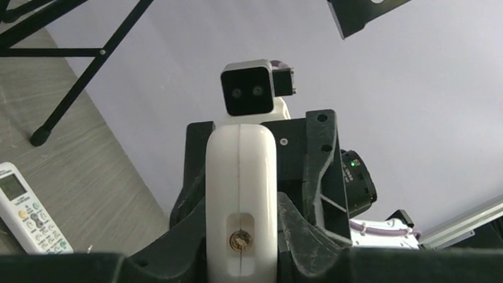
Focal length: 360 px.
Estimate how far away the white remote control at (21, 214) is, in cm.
38.7
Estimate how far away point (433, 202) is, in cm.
83.9
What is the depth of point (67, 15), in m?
0.69
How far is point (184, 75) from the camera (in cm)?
73.5
